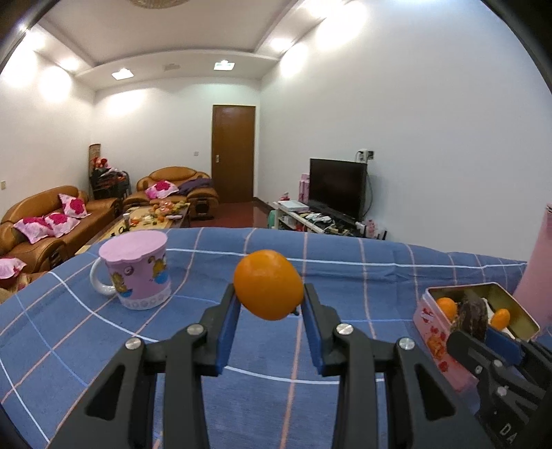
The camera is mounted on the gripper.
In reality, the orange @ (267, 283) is 38 mm wide.
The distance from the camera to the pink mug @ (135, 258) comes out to 204 mm.
